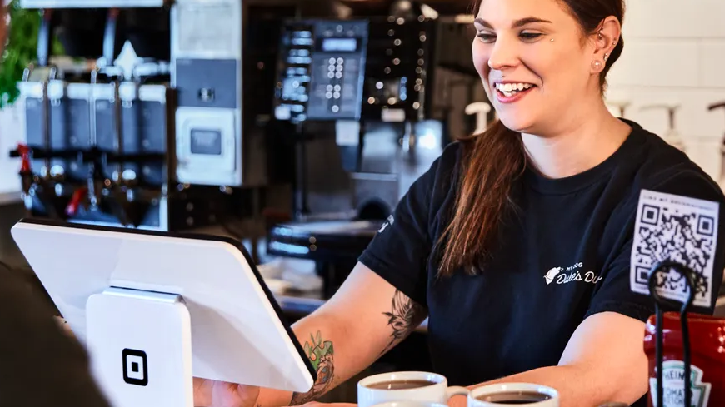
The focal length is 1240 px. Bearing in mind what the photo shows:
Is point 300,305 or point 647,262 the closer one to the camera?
point 647,262

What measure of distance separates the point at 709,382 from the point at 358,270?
2.77ft

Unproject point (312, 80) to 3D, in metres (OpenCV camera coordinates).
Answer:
(-0.13, -0.32, 3.22)

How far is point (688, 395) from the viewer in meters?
1.14

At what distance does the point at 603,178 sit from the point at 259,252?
6.14 feet

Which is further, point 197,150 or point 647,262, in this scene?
point 197,150

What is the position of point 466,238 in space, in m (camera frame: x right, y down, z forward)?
(0.16, 0.05, 1.87)

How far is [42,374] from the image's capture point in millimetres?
625

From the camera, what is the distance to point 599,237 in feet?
5.78

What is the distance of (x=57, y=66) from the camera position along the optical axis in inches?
150

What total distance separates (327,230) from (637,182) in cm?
137

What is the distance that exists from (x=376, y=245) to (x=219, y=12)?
62.4 inches

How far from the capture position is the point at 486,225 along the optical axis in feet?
6.10

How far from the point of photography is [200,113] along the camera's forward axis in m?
3.44

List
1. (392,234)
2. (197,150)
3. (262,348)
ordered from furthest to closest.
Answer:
(197,150) → (392,234) → (262,348)

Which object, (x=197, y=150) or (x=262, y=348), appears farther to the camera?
(x=197, y=150)

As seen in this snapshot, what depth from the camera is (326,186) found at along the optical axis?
344cm

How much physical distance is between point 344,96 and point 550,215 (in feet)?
4.58

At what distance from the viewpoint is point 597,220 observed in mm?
1766

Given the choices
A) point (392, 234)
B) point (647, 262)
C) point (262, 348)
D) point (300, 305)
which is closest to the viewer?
point (262, 348)

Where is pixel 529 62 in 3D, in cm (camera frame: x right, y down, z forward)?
(24, -20, 181)

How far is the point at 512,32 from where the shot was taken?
5.97 ft

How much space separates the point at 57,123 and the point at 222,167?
2.12ft
